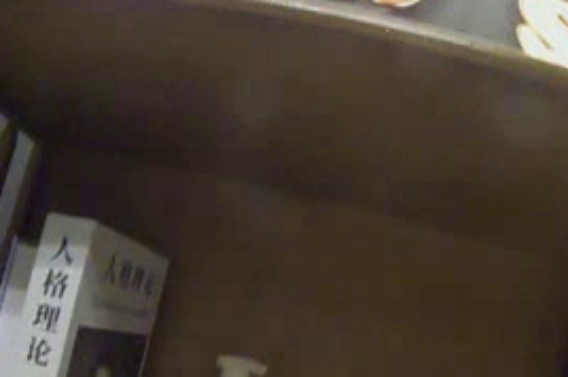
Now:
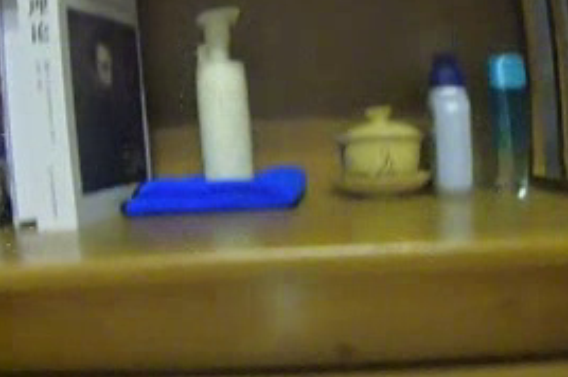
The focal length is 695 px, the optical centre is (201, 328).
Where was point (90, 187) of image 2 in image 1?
out of view
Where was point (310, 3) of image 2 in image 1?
[346, 345]
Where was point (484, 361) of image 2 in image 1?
out of view
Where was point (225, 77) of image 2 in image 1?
out of view
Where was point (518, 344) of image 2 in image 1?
out of view
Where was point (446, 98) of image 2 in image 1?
out of view
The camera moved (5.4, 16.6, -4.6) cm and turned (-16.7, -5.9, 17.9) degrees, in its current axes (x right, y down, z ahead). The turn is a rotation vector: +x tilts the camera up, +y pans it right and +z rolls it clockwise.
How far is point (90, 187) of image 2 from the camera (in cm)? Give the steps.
Same point in image 1: out of view, so can't triangulate
Depth ≈ 51.5 cm
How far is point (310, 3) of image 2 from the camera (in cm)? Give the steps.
Same point in image 1: (346, 345)
Lens distortion: too large to triangulate
Depth ≈ 60.9 cm
